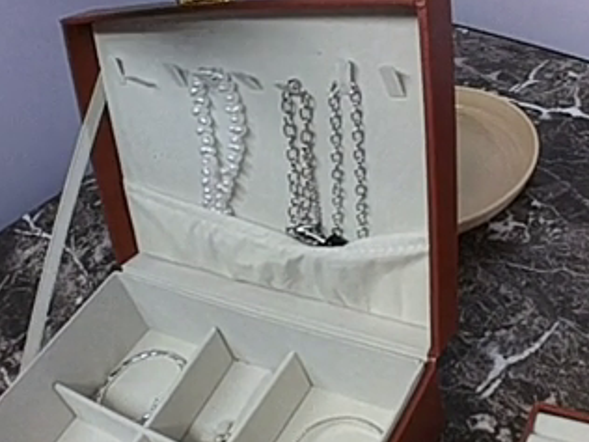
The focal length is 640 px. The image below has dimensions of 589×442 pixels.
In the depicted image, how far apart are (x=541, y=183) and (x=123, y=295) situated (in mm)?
317

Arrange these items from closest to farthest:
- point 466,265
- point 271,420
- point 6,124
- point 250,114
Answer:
point 250,114 → point 271,420 → point 466,265 → point 6,124

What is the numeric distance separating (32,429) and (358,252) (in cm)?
23.6

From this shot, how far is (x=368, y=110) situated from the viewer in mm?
285

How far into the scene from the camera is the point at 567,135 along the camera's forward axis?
50.0cm

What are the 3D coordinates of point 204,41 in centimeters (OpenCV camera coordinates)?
(-4.6, -9.0, 31.2)

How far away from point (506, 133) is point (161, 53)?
0.29 m

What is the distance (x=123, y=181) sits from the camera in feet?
1.32

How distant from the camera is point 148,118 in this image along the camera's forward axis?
0.36m

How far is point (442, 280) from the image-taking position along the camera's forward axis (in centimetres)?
29.0

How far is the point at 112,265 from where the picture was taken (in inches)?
20.81

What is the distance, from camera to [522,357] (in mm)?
354

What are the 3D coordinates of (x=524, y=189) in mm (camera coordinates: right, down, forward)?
(175, -24, 465)

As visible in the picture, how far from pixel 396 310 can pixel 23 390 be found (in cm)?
23.0

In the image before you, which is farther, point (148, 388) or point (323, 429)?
point (148, 388)

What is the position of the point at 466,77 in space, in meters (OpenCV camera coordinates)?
(0.171, -0.143, 0.610)

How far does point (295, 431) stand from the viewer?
0.35 meters

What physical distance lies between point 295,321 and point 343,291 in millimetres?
35

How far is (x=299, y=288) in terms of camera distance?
1.119ft

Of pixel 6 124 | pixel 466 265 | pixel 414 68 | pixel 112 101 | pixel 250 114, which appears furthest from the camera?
pixel 6 124

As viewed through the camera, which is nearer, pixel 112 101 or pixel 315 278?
pixel 315 278

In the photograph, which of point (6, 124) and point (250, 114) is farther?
point (6, 124)

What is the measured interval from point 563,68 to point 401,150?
1.272ft
